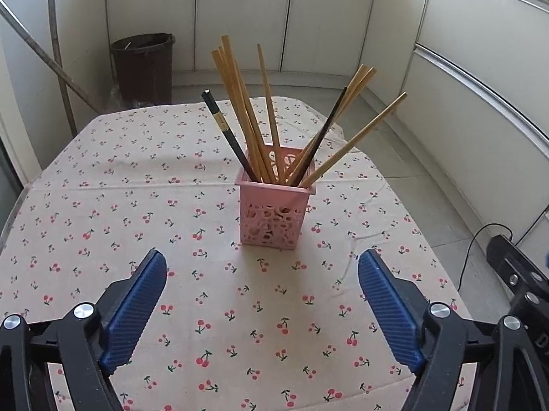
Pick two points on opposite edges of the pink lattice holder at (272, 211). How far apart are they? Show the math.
Physical size ~ 6.9 cm
Edge pixels: (240, 205), (303, 219)
Size in pixels = sqrt((303 - 240)**2 + (219 - 205)**2) = 65 px
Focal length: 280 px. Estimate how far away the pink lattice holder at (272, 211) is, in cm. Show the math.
Distance = focal length * physical size / size in pixels = 280 * 6.9 / 65 = 29.7 cm
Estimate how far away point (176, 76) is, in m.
1.202
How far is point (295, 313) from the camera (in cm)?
27.3
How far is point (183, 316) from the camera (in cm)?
25.7
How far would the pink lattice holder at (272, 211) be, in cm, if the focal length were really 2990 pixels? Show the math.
Distance = focal length * physical size / size in pixels = 2990 * 6.9 / 65 = 317.4 cm
